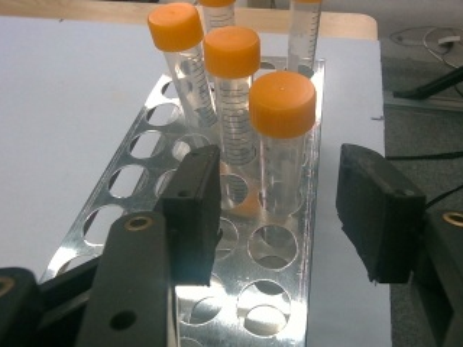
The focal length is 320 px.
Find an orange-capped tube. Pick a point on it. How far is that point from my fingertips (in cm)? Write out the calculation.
Where the fingertips would meet: pixel (282, 191), depth ~ 11.2 cm
Orange-capped tube: pixel (233, 41), depth ~ 11.3 cm
Ahead = object depth - fingertip depth = 11.3 - 11.2 = 0.1 cm
Right of the fingertips ~ -1.7 cm
Down from the fingertips ~ -5.4 cm
Straight-line distance = sqrt(ahead**2 + right**2 + down**2) = sqrt(0.1**2 + (-1.7)**2 + (-5.4)**2) = 5.7 cm
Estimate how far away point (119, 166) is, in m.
0.153
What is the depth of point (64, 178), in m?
0.247
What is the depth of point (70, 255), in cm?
11.9
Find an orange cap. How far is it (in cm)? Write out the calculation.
Position in the image: (175, 25)
Edge pixels: (152, 33), (198, 21)
Apparent span = sqrt((198 - 152)**2 + (33 - 21)**2) = 48 px
Physical span ~ 1.9 cm
Depth = focal length * physical span / apparent span = 320 * 1.9 / 48 = 12.7 cm
